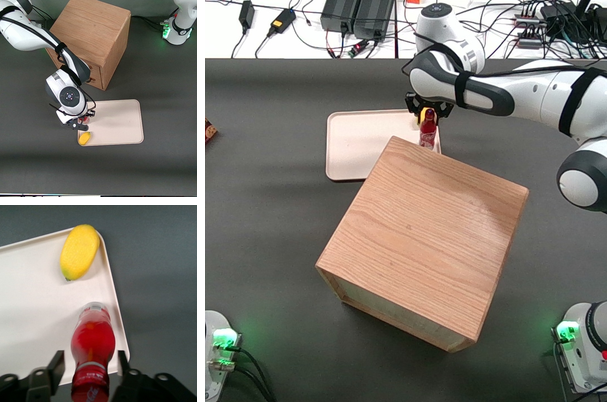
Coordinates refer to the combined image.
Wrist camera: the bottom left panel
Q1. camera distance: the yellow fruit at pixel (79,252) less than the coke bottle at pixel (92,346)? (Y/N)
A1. N.

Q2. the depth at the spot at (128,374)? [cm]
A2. Its depth is about 10.3 cm.

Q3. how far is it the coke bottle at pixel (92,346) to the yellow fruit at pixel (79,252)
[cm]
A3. Roughly 13.5 cm.

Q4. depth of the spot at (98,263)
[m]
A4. Roughly 0.273 m from the viewpoint.

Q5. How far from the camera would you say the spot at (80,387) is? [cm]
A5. About 11.6 cm from the camera.

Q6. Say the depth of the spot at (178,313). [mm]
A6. That's 297 mm.

